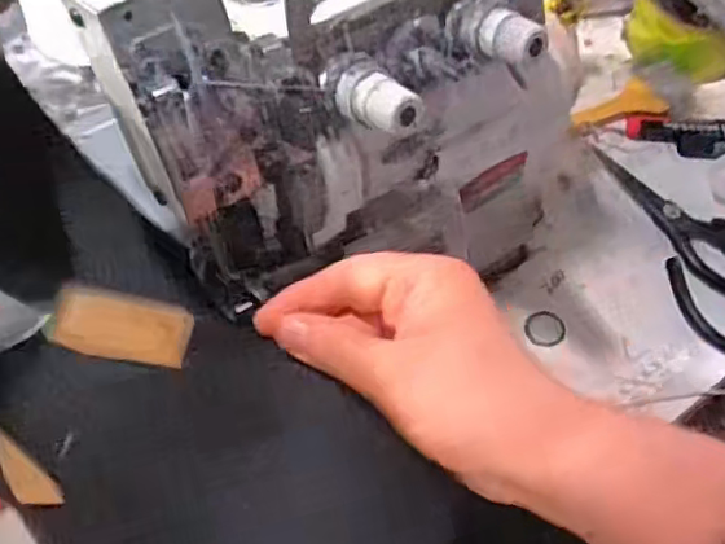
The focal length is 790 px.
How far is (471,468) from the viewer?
0.296 m

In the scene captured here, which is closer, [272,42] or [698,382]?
[272,42]

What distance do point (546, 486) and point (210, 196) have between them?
17.6cm

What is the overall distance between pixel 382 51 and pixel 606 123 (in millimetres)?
293

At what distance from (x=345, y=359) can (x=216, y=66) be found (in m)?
0.118

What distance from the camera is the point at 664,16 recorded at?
573 mm

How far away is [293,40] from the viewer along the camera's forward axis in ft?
1.021

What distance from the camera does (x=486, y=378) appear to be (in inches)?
11.76

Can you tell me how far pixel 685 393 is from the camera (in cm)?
46.0

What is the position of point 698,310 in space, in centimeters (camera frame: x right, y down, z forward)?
(21.5, 2.5, 49.1)

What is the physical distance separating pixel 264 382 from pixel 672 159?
0.354 metres

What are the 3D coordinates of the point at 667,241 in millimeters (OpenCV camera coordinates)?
(203, -19, 515)

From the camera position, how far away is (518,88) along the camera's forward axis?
15.71 inches

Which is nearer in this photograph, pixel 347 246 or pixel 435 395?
pixel 435 395

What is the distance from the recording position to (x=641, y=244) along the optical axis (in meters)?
0.520

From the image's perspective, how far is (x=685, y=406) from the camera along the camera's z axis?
17.95 inches

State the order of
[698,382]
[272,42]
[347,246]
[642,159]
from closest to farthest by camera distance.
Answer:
1. [272,42]
2. [347,246]
3. [698,382]
4. [642,159]

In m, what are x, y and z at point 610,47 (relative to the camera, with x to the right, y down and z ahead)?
(0.192, -0.170, 0.615)

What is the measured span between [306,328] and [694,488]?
0.161 m

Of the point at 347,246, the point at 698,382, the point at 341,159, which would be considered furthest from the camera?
the point at 698,382

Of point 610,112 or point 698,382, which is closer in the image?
point 698,382

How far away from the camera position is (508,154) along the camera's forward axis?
0.427 m

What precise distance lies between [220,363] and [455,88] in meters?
0.166
